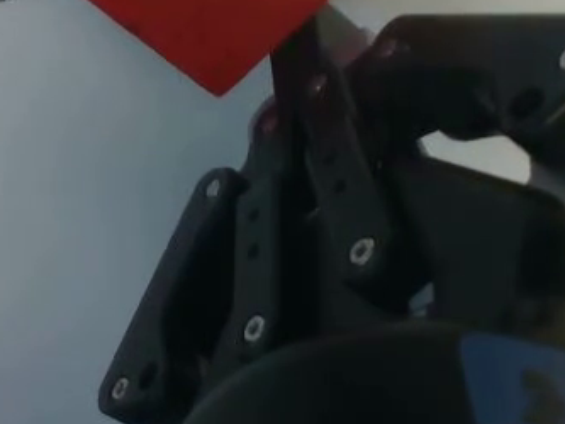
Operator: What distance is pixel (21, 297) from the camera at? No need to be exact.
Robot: Roughly 35 cm from the viewpoint.
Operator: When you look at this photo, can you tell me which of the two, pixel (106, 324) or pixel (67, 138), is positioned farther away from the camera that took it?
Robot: That would be pixel (106, 324).
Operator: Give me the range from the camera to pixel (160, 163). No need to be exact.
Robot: The camera is 32 cm from pixel (160, 163).
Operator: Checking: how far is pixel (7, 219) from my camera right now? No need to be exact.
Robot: Looks like 33 cm.
